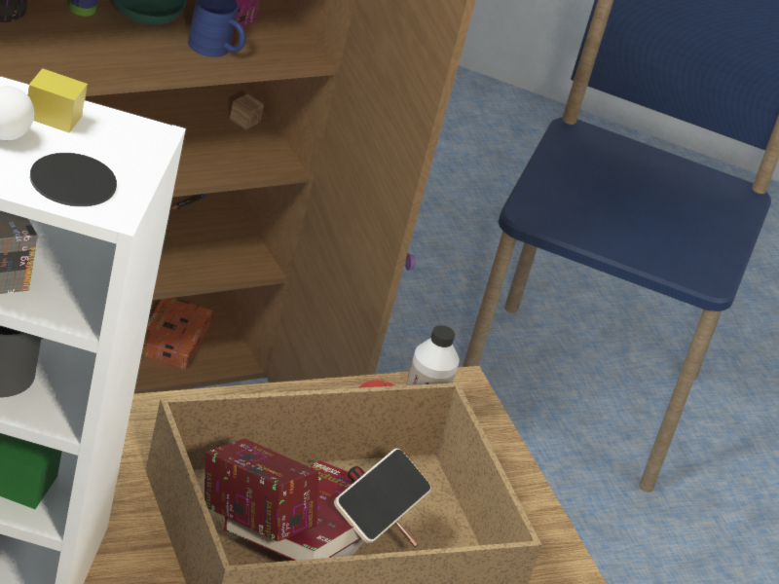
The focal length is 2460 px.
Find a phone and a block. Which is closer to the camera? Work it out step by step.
Phone: pixel (383, 495), depth ≈ 300.5 cm
Block: pixel (56, 100), depth ≈ 257.8 cm
Depths: 257.8 < 300.5
Answer: block
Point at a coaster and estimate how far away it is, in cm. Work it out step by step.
Position in the image: (73, 179)
Endpoints: (30, 171), (116, 188)
Size in pixels = √((116 - 30)² + (188 - 171)²) = 88 px
Physical size ≈ 8.9 cm
Distance = focal length · physical size / size in pixels = 2460 · 8.9 / 88 = 248.8 cm
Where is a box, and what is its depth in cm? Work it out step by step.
Position in the image: (261, 489)
Endpoints: (204, 464), (317, 515)
Size in pixels = √((317 - 204)² + (515 - 464)²) = 124 px
Physical size ≈ 15.0 cm
Distance = focal length · physical size / size in pixels = 2460 · 15.0 / 124 = 297.6 cm
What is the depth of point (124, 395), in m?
2.783
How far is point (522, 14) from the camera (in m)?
5.511
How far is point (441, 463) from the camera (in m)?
3.214
